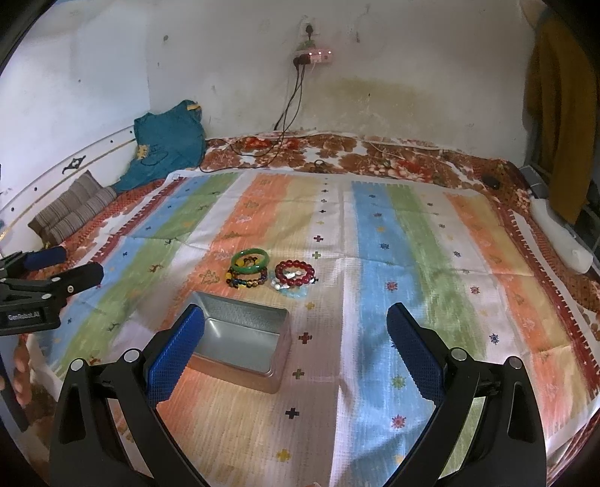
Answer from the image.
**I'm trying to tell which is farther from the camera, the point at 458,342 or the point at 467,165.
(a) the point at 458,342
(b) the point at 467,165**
(b) the point at 467,165

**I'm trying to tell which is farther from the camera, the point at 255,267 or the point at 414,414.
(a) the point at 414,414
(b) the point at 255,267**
(b) the point at 255,267

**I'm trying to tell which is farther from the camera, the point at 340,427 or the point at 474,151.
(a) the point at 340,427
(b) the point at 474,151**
(b) the point at 474,151

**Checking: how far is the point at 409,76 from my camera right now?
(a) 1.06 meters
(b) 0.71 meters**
(b) 0.71 meters

